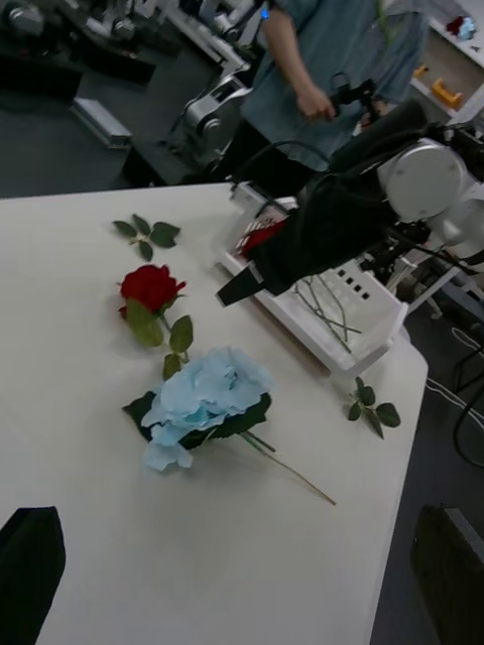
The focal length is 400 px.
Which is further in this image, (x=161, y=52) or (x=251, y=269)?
(x=161, y=52)

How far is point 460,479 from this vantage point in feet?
7.026

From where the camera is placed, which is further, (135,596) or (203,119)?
(203,119)

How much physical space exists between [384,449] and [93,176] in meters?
2.103

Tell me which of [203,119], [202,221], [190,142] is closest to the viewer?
[202,221]

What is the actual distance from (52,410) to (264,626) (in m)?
0.298

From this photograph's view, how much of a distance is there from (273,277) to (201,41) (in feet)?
20.313

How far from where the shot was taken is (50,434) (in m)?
0.387

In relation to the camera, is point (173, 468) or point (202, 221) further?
point (202, 221)

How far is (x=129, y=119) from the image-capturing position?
296.2 cm

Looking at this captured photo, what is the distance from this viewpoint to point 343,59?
122.8 centimetres

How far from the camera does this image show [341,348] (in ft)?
2.636

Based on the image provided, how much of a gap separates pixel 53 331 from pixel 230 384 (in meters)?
0.221

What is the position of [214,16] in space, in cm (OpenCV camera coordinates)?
(-12.7, -152.1, 193.8)

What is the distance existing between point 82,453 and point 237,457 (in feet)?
0.617

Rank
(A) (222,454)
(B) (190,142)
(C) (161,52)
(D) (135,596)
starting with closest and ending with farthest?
(D) (135,596) < (A) (222,454) < (B) (190,142) < (C) (161,52)

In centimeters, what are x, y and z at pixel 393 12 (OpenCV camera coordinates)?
(46.6, -94.1, 118.4)

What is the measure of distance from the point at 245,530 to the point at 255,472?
0.246 feet

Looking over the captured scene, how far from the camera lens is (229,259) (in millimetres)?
729

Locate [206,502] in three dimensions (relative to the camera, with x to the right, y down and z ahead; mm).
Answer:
(-37, 197, 431)

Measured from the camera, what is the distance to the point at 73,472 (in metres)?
0.375

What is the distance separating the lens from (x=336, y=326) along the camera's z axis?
0.856 metres

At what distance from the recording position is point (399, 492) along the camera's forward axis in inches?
24.44
